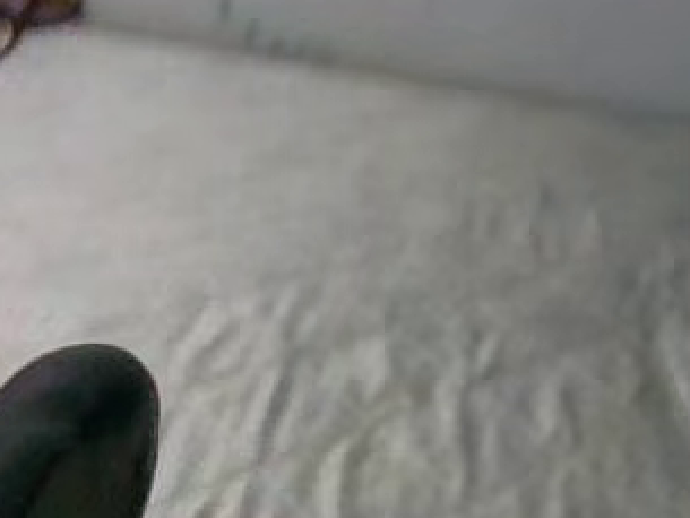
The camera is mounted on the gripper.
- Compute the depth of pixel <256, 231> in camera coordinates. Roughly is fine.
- 35 inches
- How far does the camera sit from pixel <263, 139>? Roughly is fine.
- 42 inches
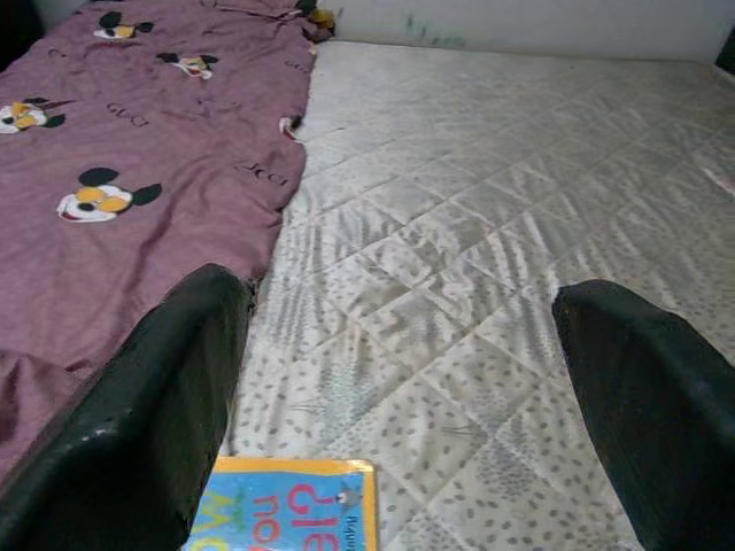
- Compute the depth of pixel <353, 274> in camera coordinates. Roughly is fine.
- 24 inches
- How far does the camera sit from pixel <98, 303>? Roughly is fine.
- 20 inches
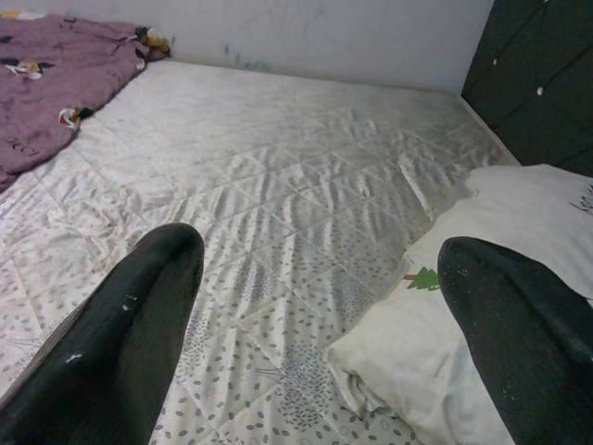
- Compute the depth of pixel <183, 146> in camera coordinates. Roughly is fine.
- 34 inches
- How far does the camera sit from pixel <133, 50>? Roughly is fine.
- 49 inches
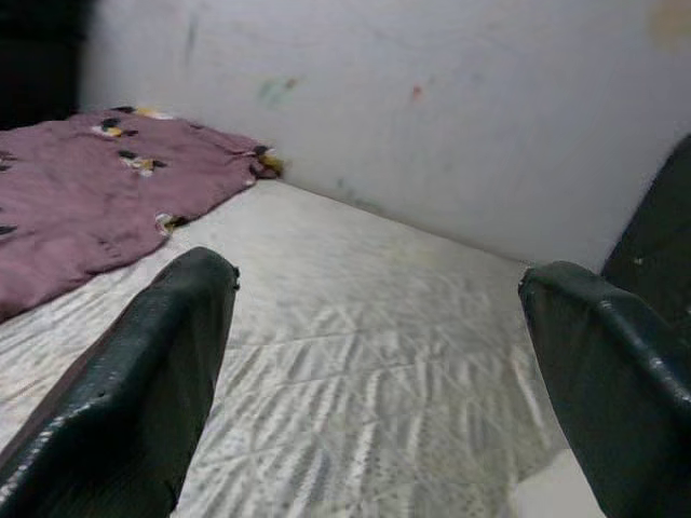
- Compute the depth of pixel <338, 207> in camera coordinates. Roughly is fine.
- 54 inches
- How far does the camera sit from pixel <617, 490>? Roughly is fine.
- 3 inches
